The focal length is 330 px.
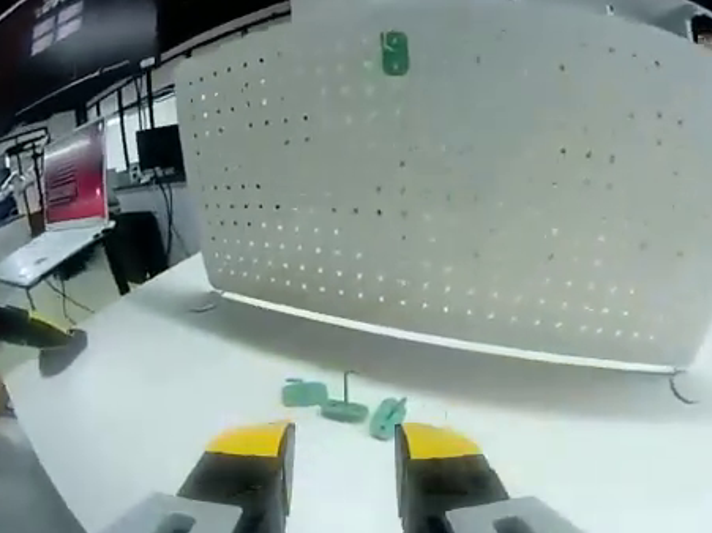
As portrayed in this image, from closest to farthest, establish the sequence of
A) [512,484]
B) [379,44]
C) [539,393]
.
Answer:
[512,484], [379,44], [539,393]

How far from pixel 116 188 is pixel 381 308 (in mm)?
3186

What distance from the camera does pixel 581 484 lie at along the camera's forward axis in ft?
0.599

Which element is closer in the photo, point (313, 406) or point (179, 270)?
point (313, 406)

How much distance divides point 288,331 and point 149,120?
5617mm

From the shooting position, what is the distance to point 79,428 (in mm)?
240

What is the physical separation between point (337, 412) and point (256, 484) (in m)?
0.243

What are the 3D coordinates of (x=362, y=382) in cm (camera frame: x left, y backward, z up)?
(-0.7, -33.1, -12.0)

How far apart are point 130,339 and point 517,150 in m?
0.535

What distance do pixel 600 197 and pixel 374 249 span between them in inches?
9.57

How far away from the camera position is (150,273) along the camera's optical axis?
2296 millimetres

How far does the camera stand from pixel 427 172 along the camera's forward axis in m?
0.306

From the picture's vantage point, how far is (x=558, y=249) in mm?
282

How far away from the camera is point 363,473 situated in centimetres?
23.1

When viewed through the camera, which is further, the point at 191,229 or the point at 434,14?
the point at 191,229

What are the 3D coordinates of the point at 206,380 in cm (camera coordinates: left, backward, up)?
(16.7, -33.2, -12.9)

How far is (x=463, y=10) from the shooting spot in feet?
0.731

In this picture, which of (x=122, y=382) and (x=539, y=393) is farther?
(x=122, y=382)

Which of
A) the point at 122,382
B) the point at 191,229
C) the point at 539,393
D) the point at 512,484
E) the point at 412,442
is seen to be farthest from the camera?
the point at 191,229

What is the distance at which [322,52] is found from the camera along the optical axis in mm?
289

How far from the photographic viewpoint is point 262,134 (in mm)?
357

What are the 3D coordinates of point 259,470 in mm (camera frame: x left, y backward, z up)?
(23, -69, -51)

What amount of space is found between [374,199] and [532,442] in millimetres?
283
